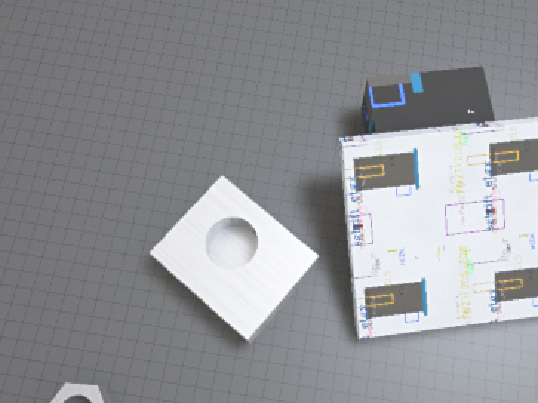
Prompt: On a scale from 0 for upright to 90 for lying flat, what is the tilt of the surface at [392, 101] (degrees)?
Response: 90 deg

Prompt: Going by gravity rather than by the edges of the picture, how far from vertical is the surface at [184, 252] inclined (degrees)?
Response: 90 deg

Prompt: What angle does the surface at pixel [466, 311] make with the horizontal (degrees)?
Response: 31 deg

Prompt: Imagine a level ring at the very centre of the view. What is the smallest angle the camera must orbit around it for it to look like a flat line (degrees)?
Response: 75 deg

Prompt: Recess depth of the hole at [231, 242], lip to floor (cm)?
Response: 2 cm

